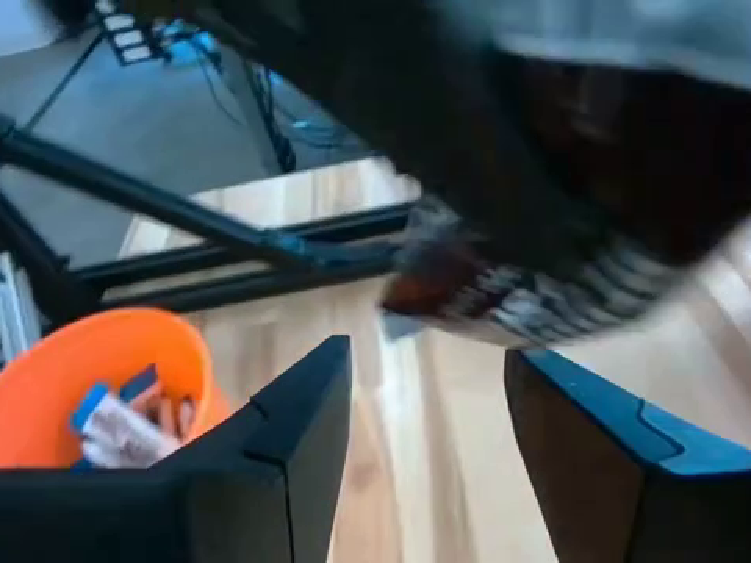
Does the orange bucket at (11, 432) lie left or right of the jaws? left
Looking down the gripper's axis, how far ahead of the tips is the orange bucket (centimeters)? Leave out the unit. 15.4
Homework: in the wrist camera image, how far above or below the gripper axis is the orange bucket (centimeters)? Leave out the unit. Positive means down. 13.6
